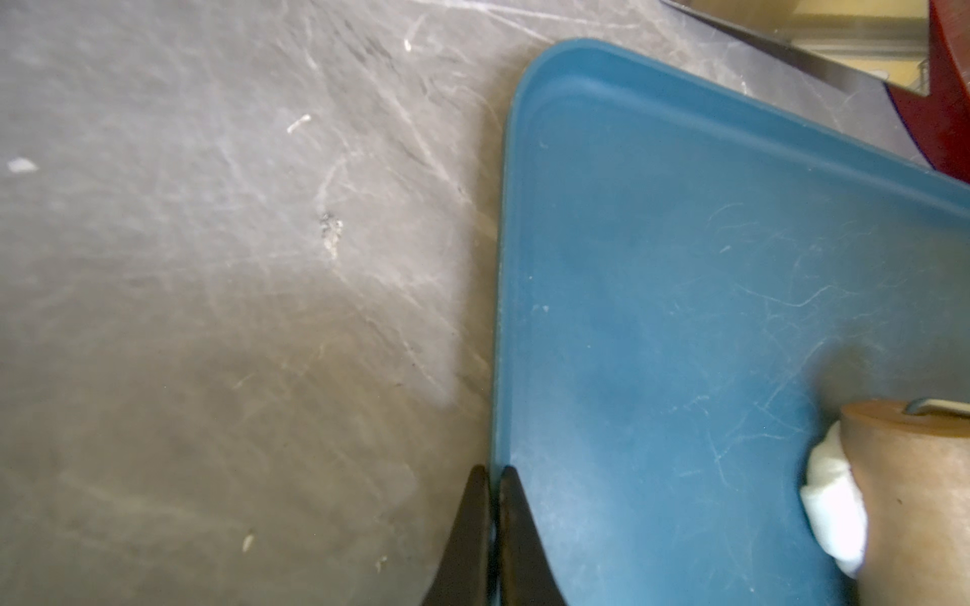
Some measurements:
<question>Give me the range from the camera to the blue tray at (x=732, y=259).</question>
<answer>~135 mm</answer>
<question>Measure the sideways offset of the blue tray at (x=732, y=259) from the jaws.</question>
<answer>right 98 mm</answer>
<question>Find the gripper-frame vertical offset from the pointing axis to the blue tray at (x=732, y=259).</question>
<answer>up 38 mm</answer>
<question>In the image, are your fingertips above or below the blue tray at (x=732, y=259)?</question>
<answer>below</answer>
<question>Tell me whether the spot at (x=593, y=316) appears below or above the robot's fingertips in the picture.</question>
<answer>above</answer>
